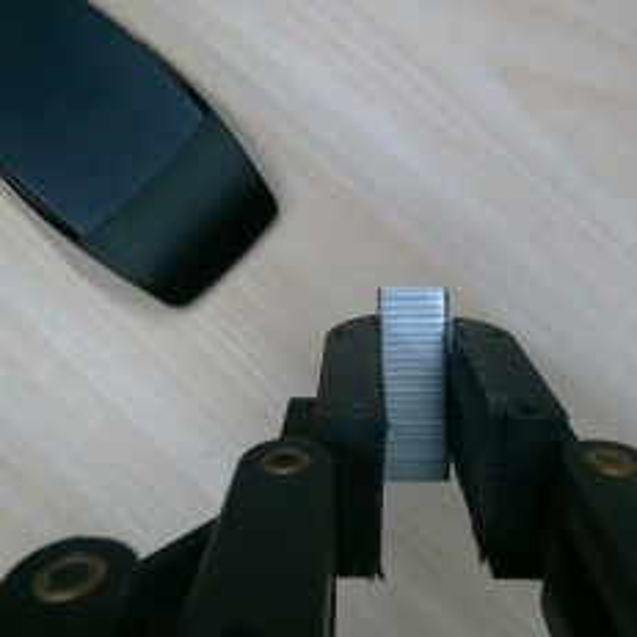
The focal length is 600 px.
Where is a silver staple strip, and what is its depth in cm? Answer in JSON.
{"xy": [415, 307], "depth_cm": 10.0}
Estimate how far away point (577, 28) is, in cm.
16.2
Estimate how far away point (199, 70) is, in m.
0.165
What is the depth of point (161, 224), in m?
0.144
